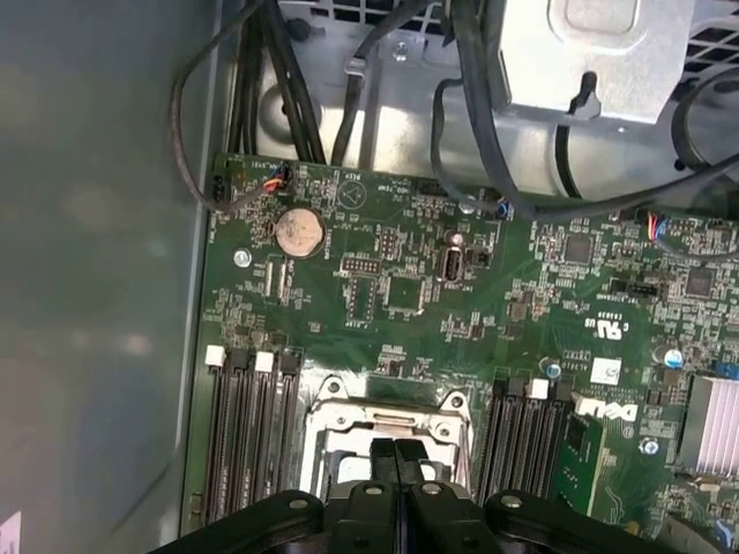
distance from camera to pixel (475, 264)? (Unit: mm) Roughly is fine. Number only.
204
Less than 280 mm from the camera: is that where pixel (542, 423) is? Reply YES or NO.
YES
how much behind pixel (618, 106) is pixel (508, 429)
(Unit: mm) Roughly is fine. Number only.
91
What distance is there between pixel (542, 423) and pixel (248, 159)? (Unit: mm) Roughly is fine. Number only.
177
